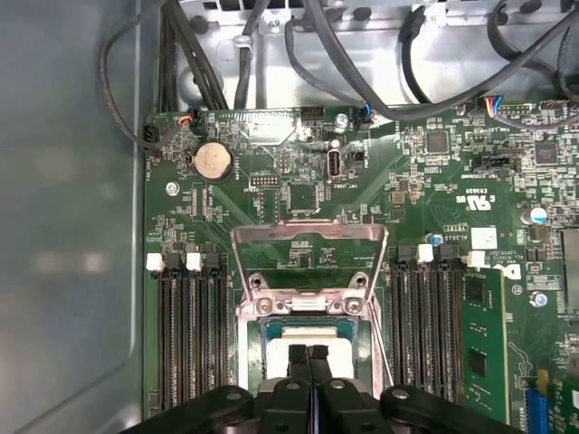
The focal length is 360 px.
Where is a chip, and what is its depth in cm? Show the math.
Location: (545, 149)
Opposite edges: (545, 140), (545, 164)
Size in the image = 164 − 140 = 24 px
Physical size ≈ 1.3 cm
Distance = focal length × physical size ÷ size in the image = 360 × 1.3 ÷ 24 = 19.5 cm
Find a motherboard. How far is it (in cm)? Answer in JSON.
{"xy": [409, 246], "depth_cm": 18.4}
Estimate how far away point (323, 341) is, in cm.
18.0
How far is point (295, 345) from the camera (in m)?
0.163
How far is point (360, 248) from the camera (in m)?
0.192
